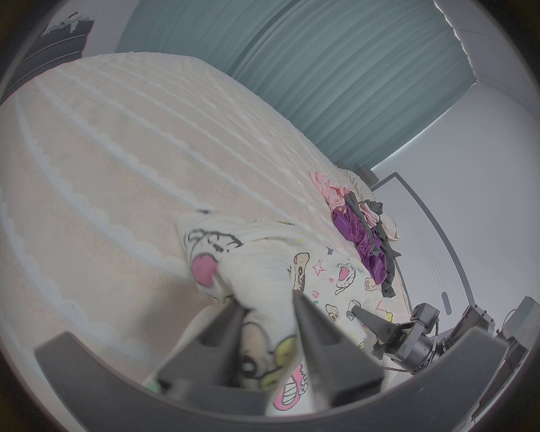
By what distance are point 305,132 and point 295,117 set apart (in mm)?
193

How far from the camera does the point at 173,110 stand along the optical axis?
219 millimetres

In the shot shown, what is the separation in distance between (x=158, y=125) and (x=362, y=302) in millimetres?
417

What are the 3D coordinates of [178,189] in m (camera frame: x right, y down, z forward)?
(-0.108, -0.031, 0.155)

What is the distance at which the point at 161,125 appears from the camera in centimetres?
18.3

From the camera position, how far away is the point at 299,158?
0.549 metres

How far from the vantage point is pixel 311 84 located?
1.003m

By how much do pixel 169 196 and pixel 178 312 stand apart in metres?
0.119

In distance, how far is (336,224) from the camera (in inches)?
15.89

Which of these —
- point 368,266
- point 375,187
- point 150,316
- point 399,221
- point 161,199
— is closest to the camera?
point 150,316

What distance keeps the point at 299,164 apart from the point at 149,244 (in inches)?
18.93

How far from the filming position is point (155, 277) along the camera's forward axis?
0.098 meters

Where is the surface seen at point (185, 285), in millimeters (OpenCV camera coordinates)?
(-74, 61, 111)

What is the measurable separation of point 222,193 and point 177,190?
2.45 inches

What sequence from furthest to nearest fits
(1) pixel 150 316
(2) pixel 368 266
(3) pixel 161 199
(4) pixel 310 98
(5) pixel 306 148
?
(4) pixel 310 98 → (5) pixel 306 148 → (2) pixel 368 266 → (3) pixel 161 199 → (1) pixel 150 316

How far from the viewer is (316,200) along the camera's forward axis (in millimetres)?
406

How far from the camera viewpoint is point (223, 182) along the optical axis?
210 mm

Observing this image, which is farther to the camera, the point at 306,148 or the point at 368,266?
the point at 306,148

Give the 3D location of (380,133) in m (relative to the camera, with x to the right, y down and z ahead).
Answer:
(1.210, -0.900, 1.236)

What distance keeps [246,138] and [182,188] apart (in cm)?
24.4

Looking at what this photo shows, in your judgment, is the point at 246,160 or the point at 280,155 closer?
the point at 246,160

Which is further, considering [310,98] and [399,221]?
[310,98]

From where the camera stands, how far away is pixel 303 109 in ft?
3.883
